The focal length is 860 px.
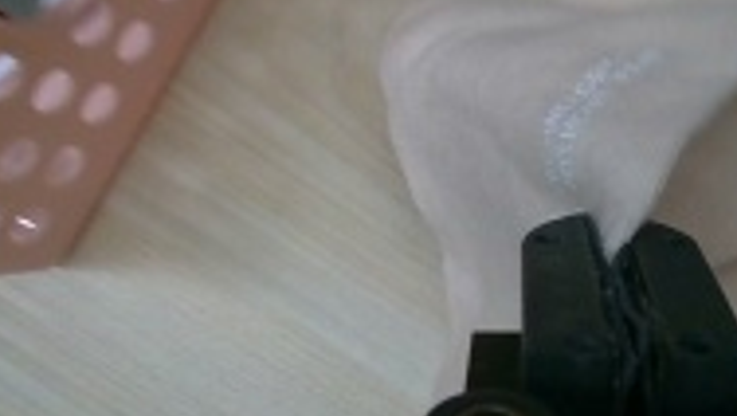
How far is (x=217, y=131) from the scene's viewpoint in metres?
0.21

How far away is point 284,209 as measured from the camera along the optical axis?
0.20 metres

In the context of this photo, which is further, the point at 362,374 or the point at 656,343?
the point at 362,374

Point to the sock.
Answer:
[680,135]

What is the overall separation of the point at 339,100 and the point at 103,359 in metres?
0.08

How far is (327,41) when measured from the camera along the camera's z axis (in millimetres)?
203

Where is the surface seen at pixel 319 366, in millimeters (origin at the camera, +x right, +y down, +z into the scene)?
(-10, 37, 200)

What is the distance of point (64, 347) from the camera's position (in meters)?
0.22

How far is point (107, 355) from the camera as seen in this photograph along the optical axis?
21.5 centimetres

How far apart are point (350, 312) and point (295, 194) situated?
1.18 inches

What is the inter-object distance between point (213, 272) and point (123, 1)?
0.06 metres

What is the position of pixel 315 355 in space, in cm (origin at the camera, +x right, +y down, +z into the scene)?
(-1.1, 3.4, 20.0)

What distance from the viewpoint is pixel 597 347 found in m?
0.08

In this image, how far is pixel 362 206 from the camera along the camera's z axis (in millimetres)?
199

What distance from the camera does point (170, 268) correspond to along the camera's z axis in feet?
0.69

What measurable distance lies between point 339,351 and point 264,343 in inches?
0.70

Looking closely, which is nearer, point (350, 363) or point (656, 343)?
point (656, 343)
